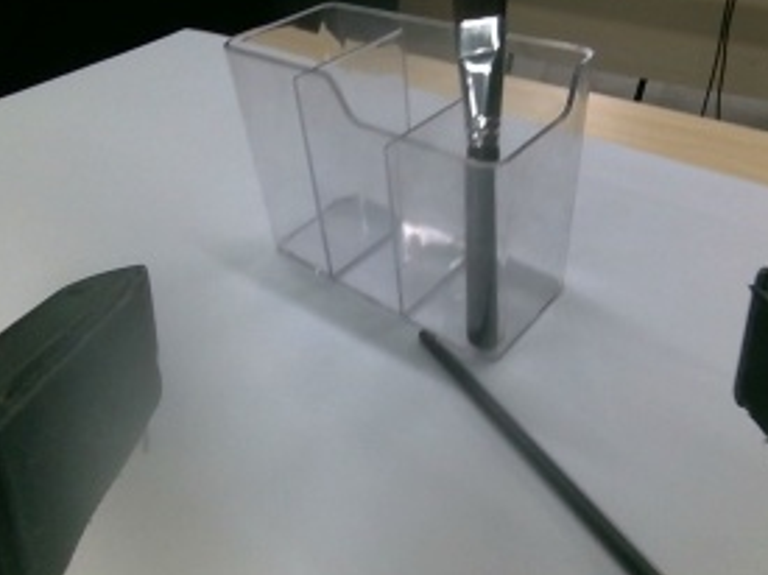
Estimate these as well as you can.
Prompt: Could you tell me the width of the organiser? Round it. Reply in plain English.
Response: Something like 13 centimetres.

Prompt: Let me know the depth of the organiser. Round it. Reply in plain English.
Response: It's 23 centimetres away.

